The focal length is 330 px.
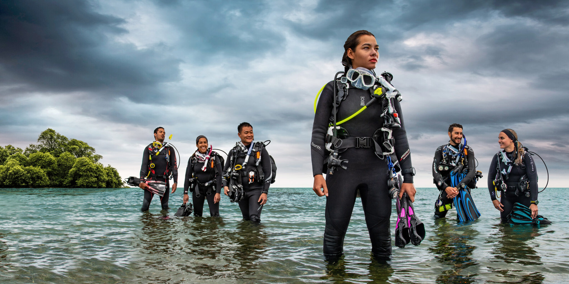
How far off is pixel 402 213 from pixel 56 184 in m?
69.0

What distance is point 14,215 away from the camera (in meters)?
10.5

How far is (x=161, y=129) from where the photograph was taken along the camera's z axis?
10.3 m

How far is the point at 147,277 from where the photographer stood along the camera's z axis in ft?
12.4

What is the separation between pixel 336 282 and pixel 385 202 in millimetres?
968

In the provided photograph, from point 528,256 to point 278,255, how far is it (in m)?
3.55

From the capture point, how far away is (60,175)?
5969 centimetres

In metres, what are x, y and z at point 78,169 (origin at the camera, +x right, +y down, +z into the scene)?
(-36.27, 4.87, 58.69)

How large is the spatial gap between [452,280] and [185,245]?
4073 mm

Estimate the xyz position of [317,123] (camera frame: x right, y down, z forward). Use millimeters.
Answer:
(350, -201, 3568)

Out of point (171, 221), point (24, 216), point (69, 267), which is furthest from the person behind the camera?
point (24, 216)

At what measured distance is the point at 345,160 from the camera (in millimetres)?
3391

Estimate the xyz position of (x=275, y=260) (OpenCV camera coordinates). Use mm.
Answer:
(-124, 1628, 4574)

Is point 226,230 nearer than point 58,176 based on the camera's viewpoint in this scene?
Yes

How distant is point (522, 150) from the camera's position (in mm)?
7441

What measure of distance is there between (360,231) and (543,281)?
4.07 m

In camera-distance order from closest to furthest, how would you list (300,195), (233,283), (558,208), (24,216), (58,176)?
(233,283) < (24,216) < (558,208) < (300,195) < (58,176)

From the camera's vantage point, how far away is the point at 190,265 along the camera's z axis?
4.31 meters

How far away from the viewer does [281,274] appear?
154 inches

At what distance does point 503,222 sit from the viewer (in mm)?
8086

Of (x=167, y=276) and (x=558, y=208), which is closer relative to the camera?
(x=167, y=276)

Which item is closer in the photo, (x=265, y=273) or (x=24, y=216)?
(x=265, y=273)

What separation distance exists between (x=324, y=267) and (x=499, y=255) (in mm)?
2708
